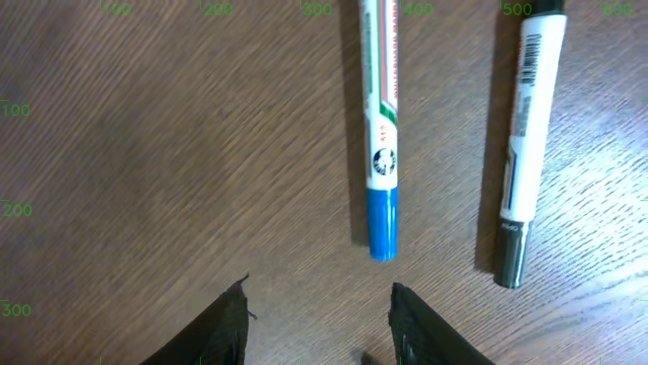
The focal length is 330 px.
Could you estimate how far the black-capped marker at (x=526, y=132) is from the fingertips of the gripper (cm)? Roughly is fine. about 13 cm
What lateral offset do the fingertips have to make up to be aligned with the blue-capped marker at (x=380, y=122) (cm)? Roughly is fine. 3 cm right
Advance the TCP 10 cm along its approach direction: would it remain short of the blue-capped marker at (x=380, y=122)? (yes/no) no
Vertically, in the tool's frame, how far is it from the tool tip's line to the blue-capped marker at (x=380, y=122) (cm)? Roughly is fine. 3 cm up
